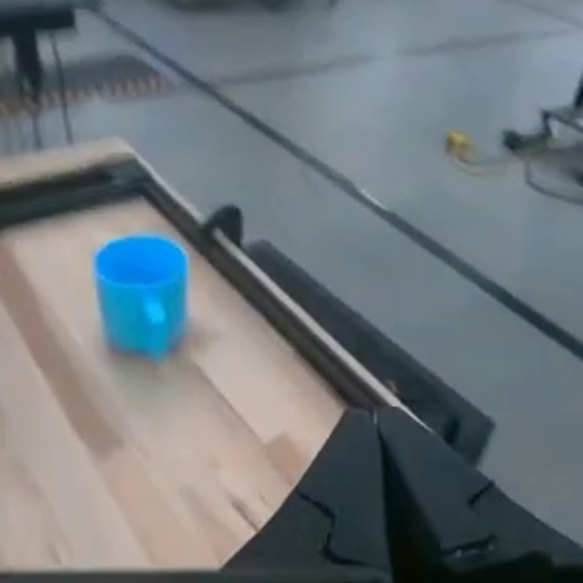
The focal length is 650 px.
When adding a border on one side to centre the blue mug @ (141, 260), which side gets the border, right or left?
Answer: left
Sliding the blue mug straight sideways out of the frame, which way is the shorter trip, left or right?
Answer: left
